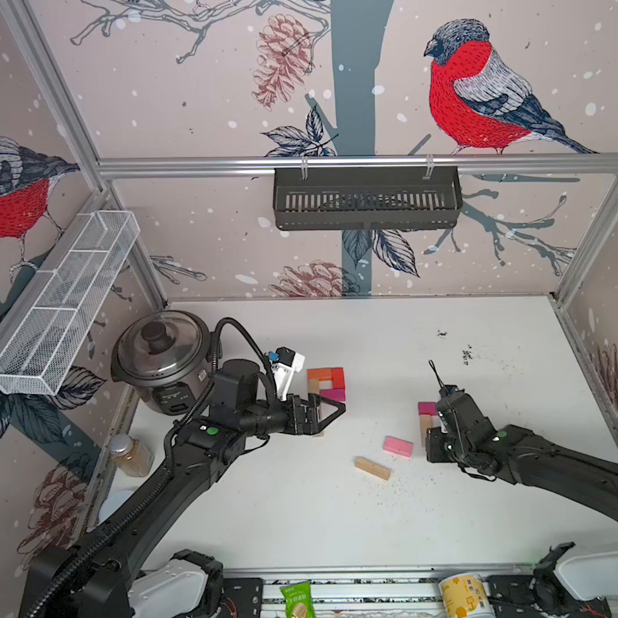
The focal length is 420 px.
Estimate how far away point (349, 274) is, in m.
1.23
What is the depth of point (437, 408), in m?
0.72
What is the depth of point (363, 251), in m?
1.17
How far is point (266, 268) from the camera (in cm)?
121.2
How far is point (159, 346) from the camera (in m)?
0.89
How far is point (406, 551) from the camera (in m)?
0.84
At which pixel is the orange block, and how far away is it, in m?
(320, 374), 1.058 m
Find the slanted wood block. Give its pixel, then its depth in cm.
(364, 465), 90.7 cm
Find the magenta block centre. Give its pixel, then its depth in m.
(339, 395), 1.015 m
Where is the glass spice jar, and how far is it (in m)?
(131, 456), 0.844 m
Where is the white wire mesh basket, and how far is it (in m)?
(36, 356), 0.716 m
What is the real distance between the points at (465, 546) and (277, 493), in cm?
39.3
